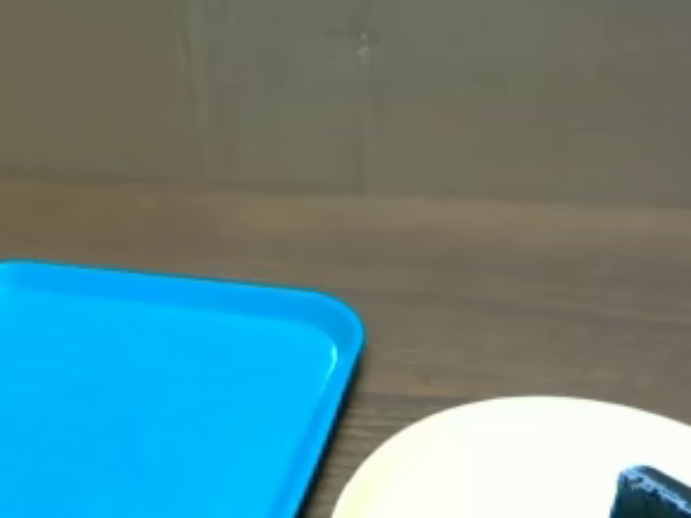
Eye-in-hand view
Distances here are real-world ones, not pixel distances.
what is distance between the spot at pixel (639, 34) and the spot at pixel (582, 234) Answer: ~0.142 m
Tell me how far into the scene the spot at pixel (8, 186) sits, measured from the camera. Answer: ~0.718 m
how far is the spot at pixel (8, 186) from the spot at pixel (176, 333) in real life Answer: ~0.358 m
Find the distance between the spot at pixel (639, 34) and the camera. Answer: ~0.553 m
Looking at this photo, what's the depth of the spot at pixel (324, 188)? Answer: ~0.666 m
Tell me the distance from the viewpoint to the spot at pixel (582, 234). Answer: ~0.568 m
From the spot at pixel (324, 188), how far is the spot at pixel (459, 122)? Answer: ~0.128 m
